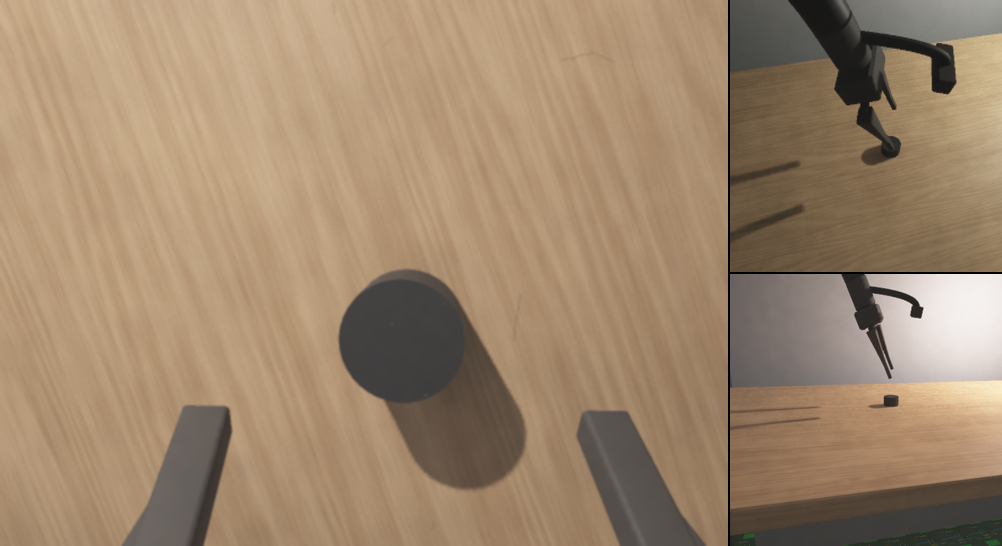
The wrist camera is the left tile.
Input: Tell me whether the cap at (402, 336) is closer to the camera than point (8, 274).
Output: yes
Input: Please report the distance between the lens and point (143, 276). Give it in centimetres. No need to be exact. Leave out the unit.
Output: 22
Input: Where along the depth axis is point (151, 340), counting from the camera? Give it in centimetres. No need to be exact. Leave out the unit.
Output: 23
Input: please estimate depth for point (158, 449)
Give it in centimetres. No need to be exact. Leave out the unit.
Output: 23
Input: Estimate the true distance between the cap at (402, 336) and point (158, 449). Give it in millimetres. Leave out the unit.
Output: 108
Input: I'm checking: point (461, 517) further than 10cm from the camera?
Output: yes
